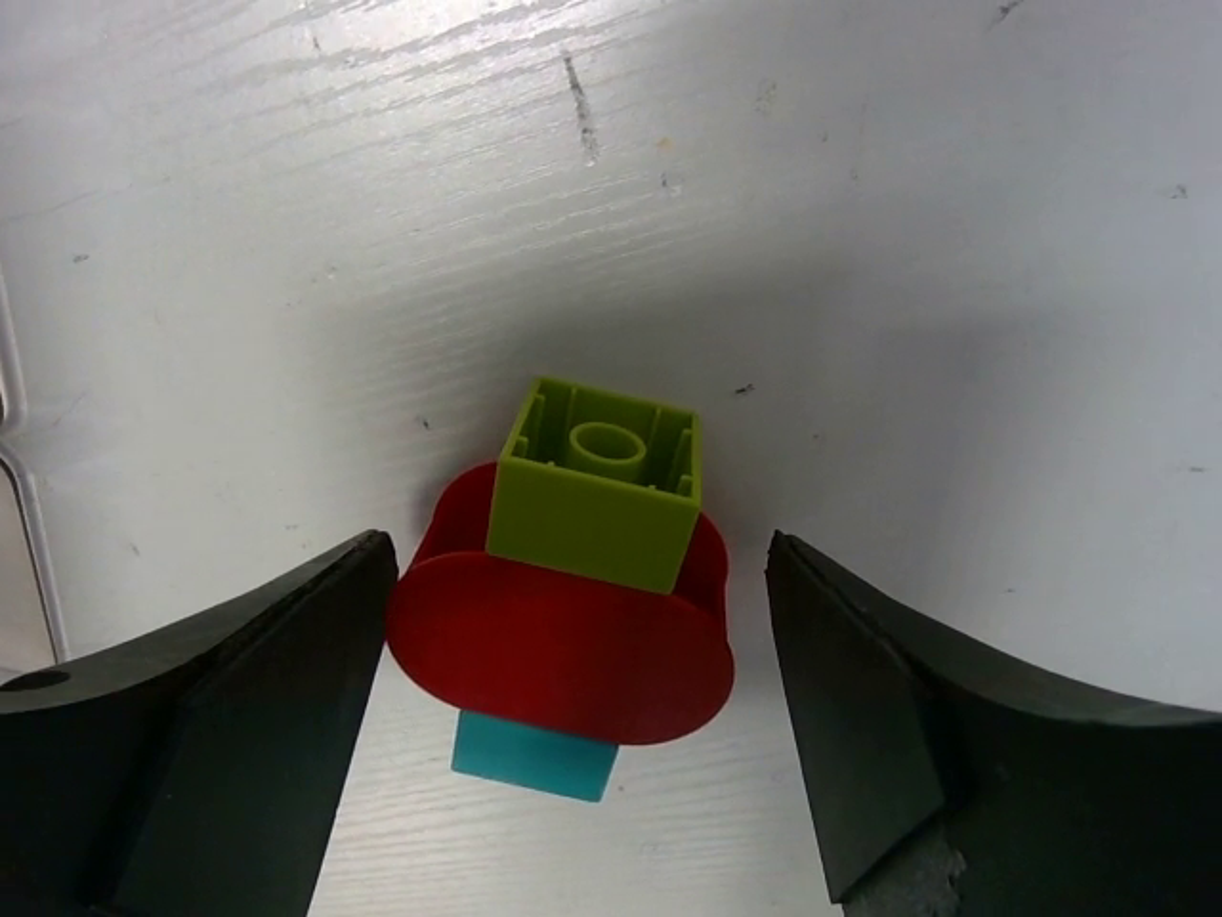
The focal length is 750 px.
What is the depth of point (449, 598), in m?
0.13
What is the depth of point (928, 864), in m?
0.08
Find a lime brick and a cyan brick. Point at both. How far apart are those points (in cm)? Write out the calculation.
Lime brick: at (596, 488), depth ≈ 11.4 cm
Cyan brick: at (535, 761), depth ≈ 14.7 cm
Difference across the image ≈ 5.6 cm
Depth difference = 14.7 - 11.4 = 3.3 cm
Total distance = √(difference across the image² + depth difference²) = √(5.6² + 3.3²) = 6.5 cm
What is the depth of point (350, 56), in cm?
11.5
